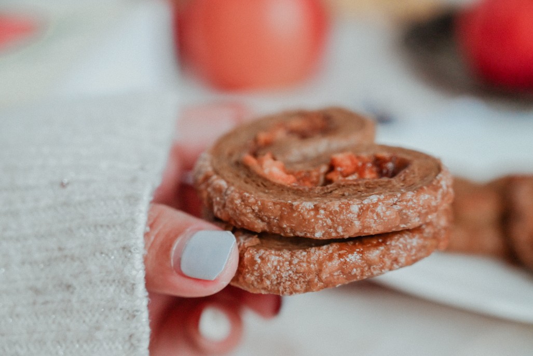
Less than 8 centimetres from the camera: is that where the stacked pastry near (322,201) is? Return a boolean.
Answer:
False
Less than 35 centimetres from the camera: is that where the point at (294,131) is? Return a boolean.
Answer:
True
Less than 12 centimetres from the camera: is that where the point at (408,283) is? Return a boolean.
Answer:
False
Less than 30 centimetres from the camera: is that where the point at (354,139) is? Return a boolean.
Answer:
True
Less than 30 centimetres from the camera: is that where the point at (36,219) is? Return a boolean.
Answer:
True
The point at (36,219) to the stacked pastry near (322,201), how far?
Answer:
The distance is about 6.7 centimetres.
